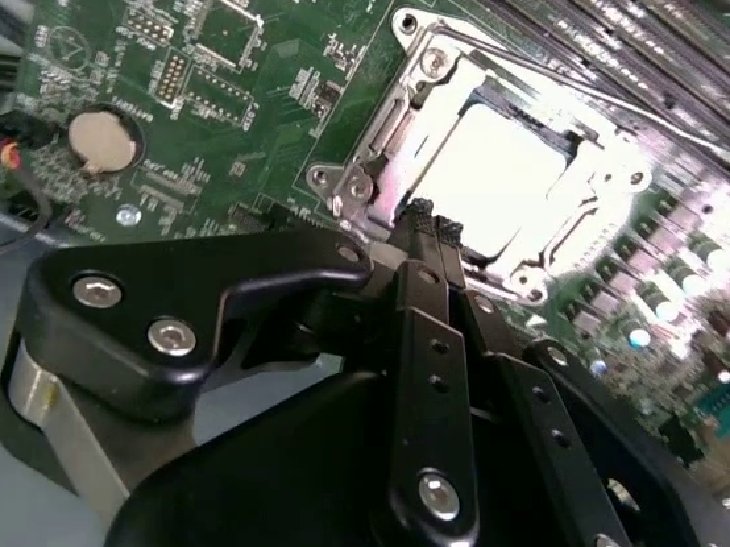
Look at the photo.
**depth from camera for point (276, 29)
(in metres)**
0.156 metres.

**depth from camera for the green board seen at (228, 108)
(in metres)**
0.168 metres.

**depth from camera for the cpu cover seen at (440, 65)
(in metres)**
0.155 metres.

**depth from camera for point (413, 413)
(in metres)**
0.073 metres.

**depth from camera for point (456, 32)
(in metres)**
0.153 metres.

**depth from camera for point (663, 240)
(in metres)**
0.183 metres.

